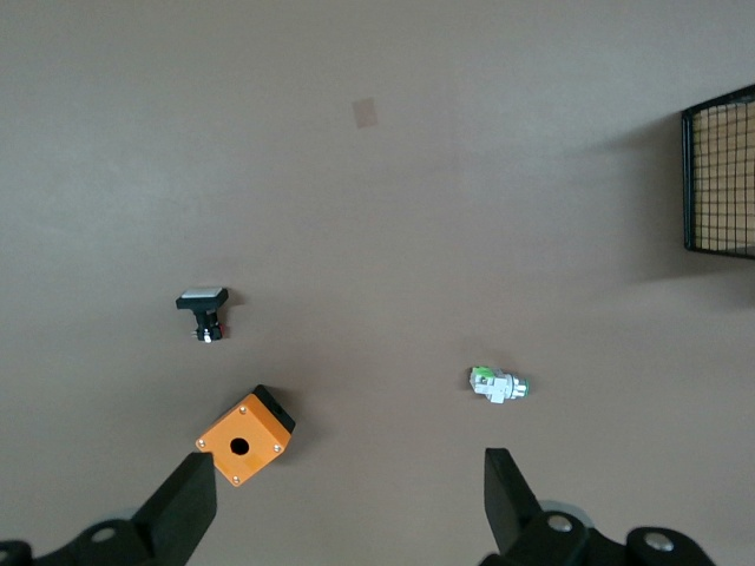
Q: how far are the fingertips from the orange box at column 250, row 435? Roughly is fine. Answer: 38 cm
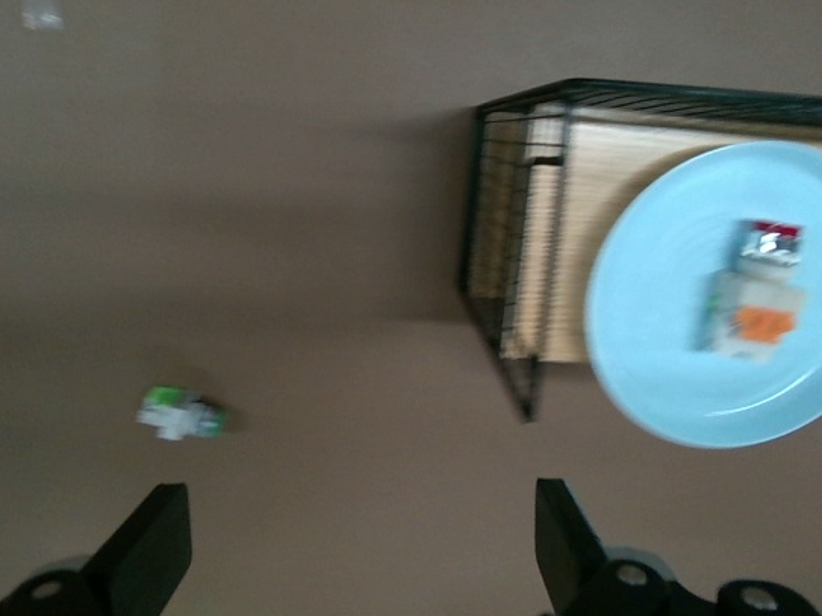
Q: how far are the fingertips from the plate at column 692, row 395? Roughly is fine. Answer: 29 cm
